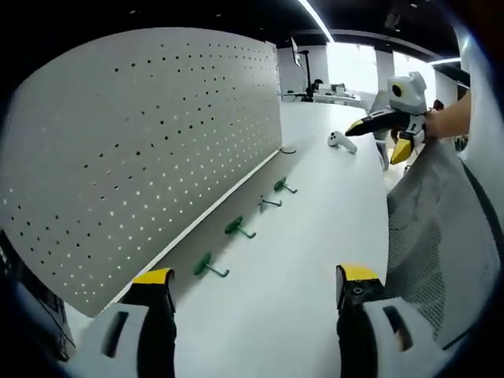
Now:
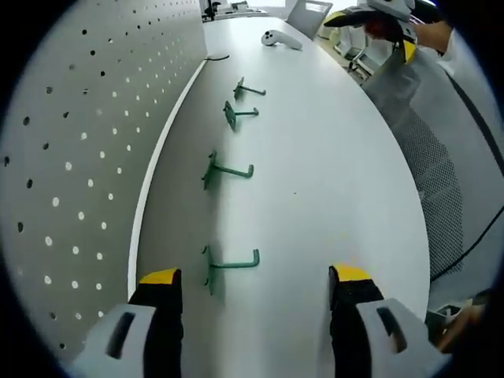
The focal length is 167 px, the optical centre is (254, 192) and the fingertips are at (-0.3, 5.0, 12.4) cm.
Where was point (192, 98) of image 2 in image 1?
[246, 185]
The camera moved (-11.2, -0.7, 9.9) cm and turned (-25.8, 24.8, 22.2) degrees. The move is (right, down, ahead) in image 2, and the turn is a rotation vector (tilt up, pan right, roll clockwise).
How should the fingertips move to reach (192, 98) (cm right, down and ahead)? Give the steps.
In image 1: (246, 185)
Lens distortion: too large to triangulate
Estimated depth ~ 22.9 cm
Right of the camera ~ -10.1 cm
Down from the camera ~ -15.4 cm
Offset = (right, down, depth) - fingertips = (-10.1, -15.4, 22.9) - (-0.3, 5.0, 12.4) = (-9.8, -20.4, 10.5) cm
Would the fingertips close on that exact spot? no
